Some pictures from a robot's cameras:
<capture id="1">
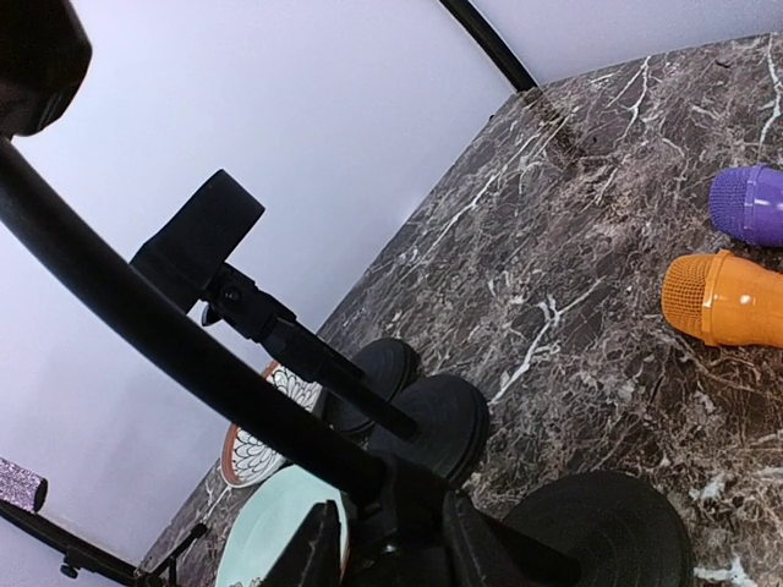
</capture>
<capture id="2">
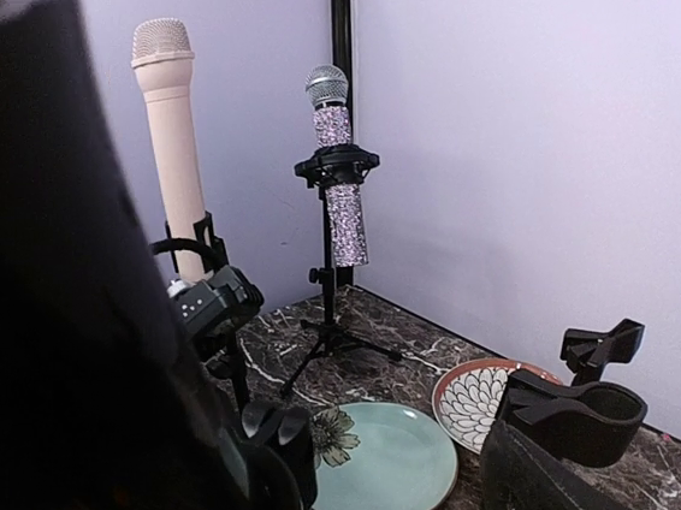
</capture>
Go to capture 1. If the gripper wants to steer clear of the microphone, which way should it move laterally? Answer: left
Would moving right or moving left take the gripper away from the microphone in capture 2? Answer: right
